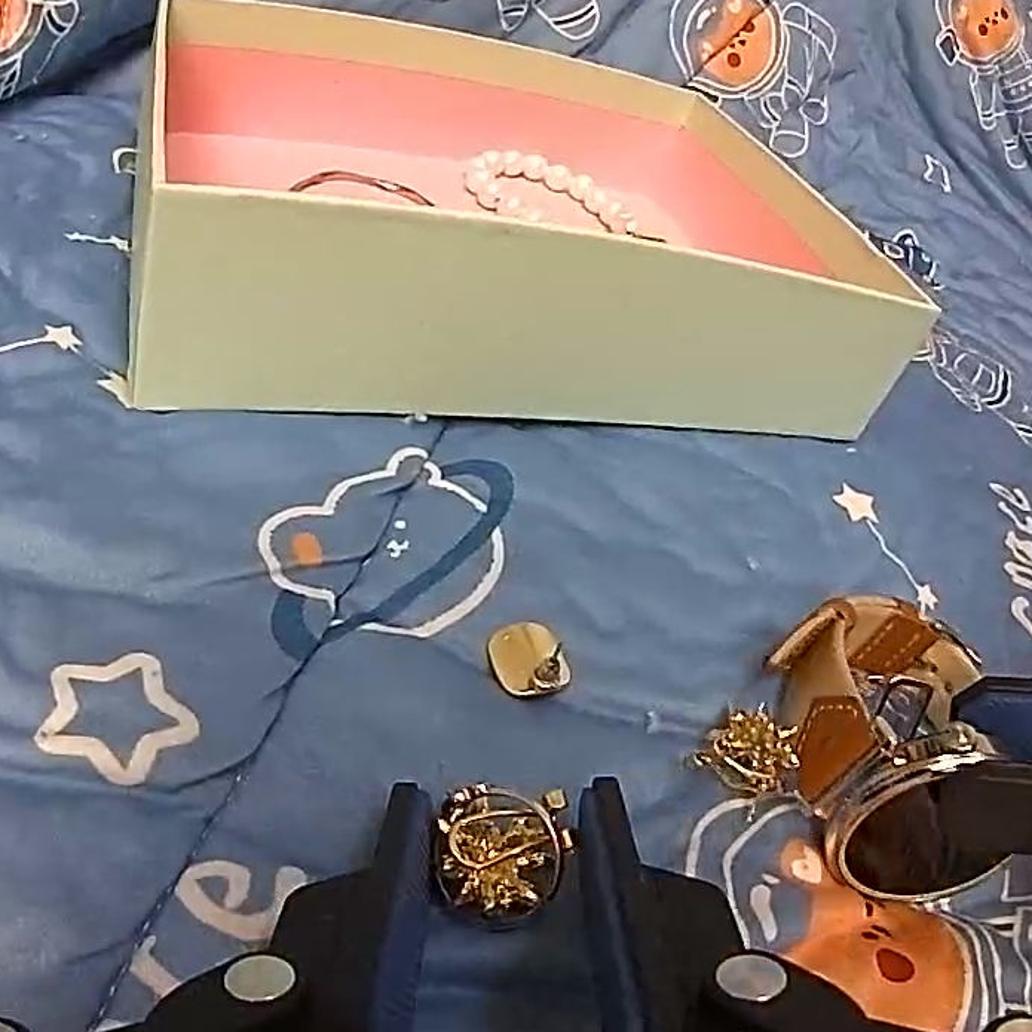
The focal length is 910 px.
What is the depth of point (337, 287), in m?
0.16
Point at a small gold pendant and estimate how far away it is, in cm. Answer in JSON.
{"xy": [747, 749], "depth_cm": 15.2}
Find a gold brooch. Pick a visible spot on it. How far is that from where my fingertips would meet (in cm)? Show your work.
Where the fingertips would meet: at (509, 810), depth ≈ 13.1 cm
Gold brooch: at (499, 842), depth ≈ 12.1 cm
Ahead = object depth - fingertip depth = 12.1 - 13.1 = -1.0 cm
Right of the fingertips ≈ -0.1 cm
Down from the fingertips ≈ 0.2 cm
Total distance = √(ahead² + right² + down²) = √((-1.0)² + (-0.1)² + 0.2²) = 1.0 cm
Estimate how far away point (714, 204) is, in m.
0.30
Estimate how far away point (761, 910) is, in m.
0.13
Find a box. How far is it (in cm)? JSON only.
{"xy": [343, 293], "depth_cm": 16.5}
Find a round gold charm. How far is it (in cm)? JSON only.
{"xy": [524, 654], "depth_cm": 15.6}
